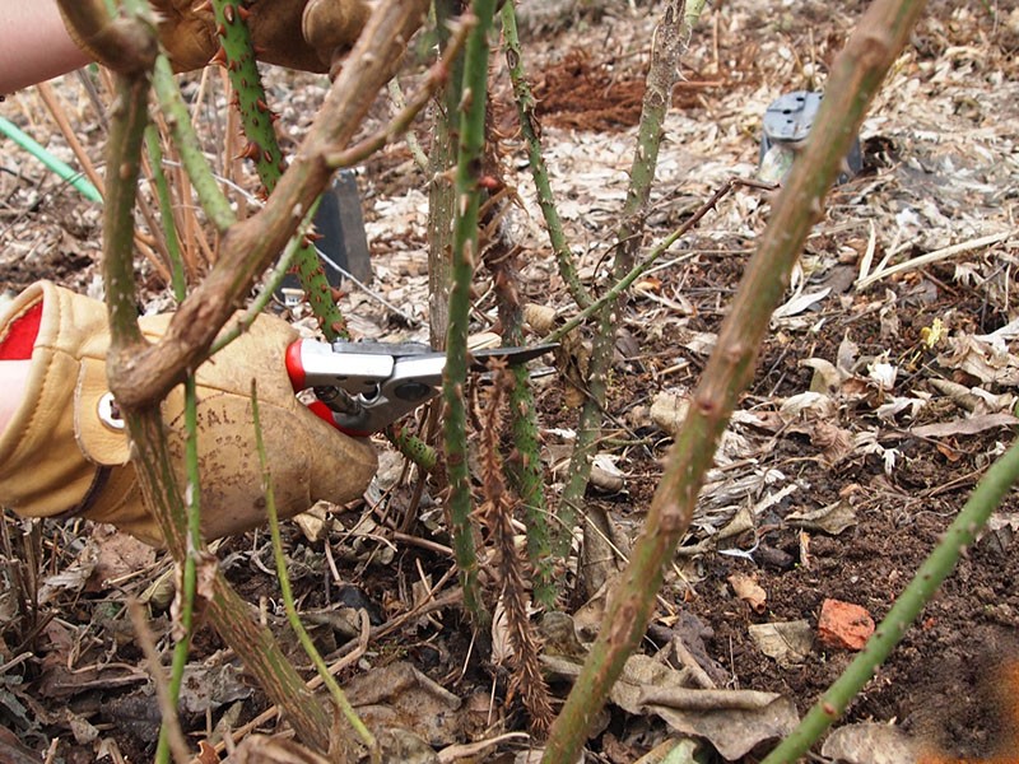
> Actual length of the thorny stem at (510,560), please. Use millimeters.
close to 172 millimeters
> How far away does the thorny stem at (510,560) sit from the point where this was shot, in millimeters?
About 655 millimeters from the camera.
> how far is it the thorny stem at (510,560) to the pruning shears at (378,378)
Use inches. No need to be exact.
It comes to 4 inches.
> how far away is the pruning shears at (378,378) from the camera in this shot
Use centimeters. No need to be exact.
69 centimeters, roughly.
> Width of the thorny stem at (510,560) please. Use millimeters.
It measures about 13 millimeters.
